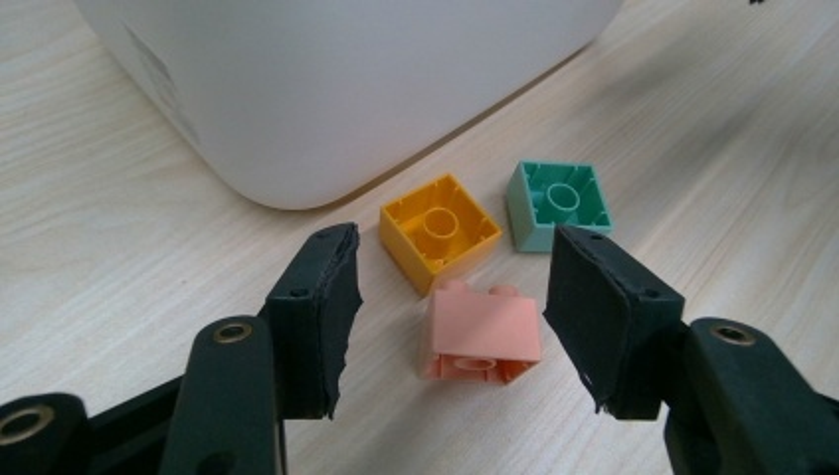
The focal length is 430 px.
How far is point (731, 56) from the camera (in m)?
0.275
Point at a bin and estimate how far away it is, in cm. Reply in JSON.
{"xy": [347, 90], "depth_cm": 12.4}
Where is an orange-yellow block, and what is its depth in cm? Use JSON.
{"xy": [440, 230], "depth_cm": 15.8}
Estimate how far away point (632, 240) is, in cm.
18.7
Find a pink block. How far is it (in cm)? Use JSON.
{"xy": [481, 331], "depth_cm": 12.4}
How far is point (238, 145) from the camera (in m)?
0.130
